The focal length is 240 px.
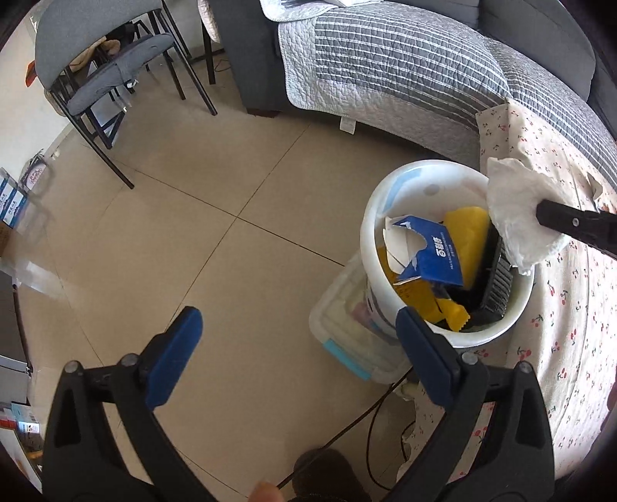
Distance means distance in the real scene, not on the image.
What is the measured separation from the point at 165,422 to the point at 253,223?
1.818ft

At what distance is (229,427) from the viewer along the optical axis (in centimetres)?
37.4

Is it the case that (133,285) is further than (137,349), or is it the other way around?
(133,285)

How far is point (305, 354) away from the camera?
430 millimetres

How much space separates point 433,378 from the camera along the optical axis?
0.064 m

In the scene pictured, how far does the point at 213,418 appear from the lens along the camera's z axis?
1.259ft

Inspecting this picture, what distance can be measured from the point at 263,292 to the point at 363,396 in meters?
0.300

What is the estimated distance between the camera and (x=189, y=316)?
0.292 ft

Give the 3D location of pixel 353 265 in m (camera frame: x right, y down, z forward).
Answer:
(0.086, 0.036, 0.365)

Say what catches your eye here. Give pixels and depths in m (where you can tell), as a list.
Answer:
- grey chair (100, 61)
- grey striped sofa (385, 65): 0.375 m
- blue box (435, 250): 0.190 m
- clear plastic box (346, 332)
- black cable (346, 429)
- white round trash bin (390, 212): 0.244 m

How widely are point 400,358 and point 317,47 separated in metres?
0.636

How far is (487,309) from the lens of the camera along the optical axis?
0.457ft

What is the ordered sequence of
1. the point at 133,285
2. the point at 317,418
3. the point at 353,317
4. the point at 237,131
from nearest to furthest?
the point at 353,317, the point at 317,418, the point at 133,285, the point at 237,131

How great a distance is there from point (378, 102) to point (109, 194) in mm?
1004

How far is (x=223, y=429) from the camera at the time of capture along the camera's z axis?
372 mm

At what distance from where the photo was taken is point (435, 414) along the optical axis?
19.2cm

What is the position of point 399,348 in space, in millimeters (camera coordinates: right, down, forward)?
(146, 153, 299)

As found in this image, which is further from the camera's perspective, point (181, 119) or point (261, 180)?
point (181, 119)
